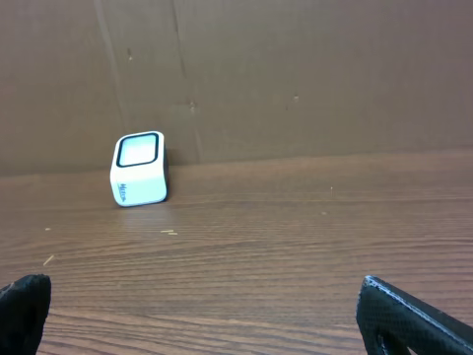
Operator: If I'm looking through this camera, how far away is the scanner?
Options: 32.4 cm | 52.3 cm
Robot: 52.3 cm
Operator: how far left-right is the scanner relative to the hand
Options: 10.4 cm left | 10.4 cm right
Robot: 10.4 cm left
